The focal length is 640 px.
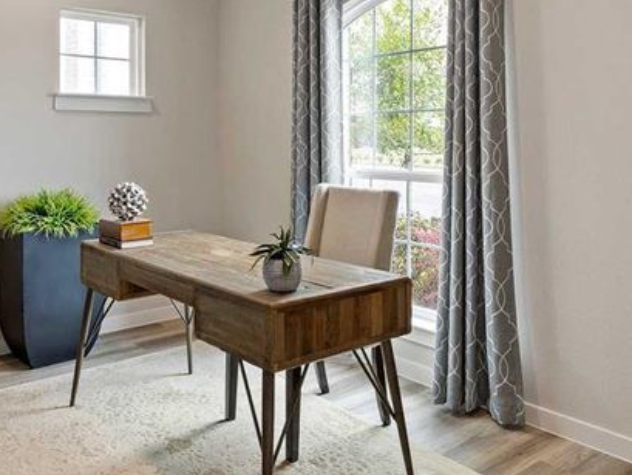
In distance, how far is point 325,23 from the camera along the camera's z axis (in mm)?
3566

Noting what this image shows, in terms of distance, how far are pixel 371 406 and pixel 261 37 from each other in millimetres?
2425

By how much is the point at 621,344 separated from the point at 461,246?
0.73 meters

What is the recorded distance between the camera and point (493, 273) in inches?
114

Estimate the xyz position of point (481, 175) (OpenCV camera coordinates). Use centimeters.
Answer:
(72, -29, 289)

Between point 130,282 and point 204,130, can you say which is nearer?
point 130,282

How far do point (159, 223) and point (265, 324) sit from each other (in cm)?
272

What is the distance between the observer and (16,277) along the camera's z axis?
347 cm

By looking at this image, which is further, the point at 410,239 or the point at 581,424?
the point at 410,239

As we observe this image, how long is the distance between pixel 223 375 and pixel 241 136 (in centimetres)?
172

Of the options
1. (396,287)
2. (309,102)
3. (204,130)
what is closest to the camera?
(396,287)

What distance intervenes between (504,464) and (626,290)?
829 millimetres

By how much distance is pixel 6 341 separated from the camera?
3.71 meters

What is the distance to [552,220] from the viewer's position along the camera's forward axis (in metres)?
2.83

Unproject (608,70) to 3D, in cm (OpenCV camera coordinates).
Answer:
(116, -68, 259)

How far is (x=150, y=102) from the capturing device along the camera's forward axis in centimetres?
425

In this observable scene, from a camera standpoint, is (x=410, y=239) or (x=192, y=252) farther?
(x=410, y=239)

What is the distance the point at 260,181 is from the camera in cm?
430

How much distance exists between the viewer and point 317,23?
3.61 metres

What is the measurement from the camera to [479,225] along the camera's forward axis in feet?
9.64

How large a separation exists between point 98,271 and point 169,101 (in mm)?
1916

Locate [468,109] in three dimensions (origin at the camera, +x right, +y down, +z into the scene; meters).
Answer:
(0.68, -0.59, 2.89)

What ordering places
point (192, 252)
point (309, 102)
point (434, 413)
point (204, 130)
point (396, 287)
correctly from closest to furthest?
point (396, 287) < point (192, 252) < point (434, 413) < point (309, 102) < point (204, 130)
